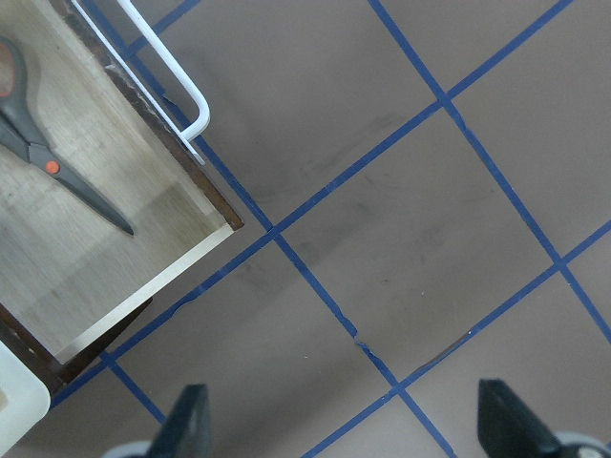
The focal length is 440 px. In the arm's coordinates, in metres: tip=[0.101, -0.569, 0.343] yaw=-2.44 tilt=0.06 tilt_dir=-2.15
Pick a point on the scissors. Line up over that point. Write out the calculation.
Scissors: at (22, 137)
Going straight down, the gripper lands at: (302, 258)
Gap right in the image ≈ -0.224 m
Gap up in the image ≈ 0.120 m
Image right, in the arm's axes = (cos(yaw), sin(yaw)) = (cos(-2.44), sin(-2.44)) = (-0.764, -0.645)
Image up, in the arm's axes = (-sin(yaw), cos(yaw)) = (0.645, -0.764)
Move = gap right * image right + gap up * image up = -0.224 * (-0.764, -0.645) + 0.120 * (0.645, -0.764) = (0.249, 0.053) m
New position = tip + move = (0.101, -0.569) + (0.249, 0.053) = (0.350, -0.516) m
Distance to move = sqrt(0.249^2 + 0.053^2) = 0.255 m
Lined up before the move (within 0.02 m)? 0.255 >= 0.02, so no
